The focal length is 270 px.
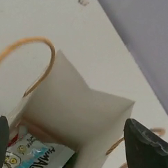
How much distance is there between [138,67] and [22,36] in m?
0.305

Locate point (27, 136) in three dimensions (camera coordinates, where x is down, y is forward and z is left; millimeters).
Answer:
(81, 420, 88)

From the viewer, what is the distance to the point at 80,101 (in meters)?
0.332

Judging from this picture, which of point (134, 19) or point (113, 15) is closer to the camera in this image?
point (134, 19)

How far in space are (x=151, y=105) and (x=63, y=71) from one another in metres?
0.414

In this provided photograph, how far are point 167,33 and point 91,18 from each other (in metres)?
0.209

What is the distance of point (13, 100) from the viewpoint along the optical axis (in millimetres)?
541

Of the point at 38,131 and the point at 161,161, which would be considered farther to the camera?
the point at 38,131

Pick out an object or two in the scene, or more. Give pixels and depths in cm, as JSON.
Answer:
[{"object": "silvery blue-grey packet", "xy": [37, 166], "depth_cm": 37.9}]

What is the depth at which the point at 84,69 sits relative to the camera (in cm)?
64.6

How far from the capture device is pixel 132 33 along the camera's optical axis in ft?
2.362

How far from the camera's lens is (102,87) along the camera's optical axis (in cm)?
64.2

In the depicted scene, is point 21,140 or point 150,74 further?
point 150,74

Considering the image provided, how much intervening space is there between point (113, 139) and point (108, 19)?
0.529 metres

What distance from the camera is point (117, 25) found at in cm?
75.6

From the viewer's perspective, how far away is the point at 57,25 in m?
0.678

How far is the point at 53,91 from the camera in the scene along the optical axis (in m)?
0.351

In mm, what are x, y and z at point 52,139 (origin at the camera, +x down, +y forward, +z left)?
(94, 459, 53)
